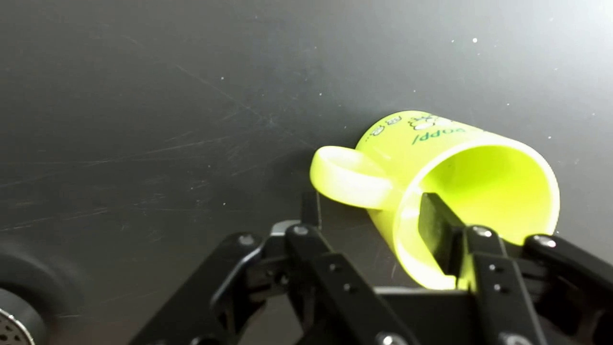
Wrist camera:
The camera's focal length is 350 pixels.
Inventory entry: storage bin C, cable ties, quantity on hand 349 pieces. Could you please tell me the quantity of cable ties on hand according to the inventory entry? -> The entry lists 349 pieces on hand.
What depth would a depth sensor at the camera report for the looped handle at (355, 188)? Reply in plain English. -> The depth of the looped handle at (355, 188) is 16.9 cm.
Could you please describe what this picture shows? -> A bright yellow-green mug with printed lettering lies on its side on a dark, scratched surface, with black gripper fingers reaching towards it.
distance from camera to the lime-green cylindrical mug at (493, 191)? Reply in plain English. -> The depth of the lime-green cylindrical mug at (493, 191) is 20.1 cm.
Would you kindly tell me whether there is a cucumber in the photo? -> No, there is no cucumber in the photo.
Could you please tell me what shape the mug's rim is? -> The mug's rim is round.
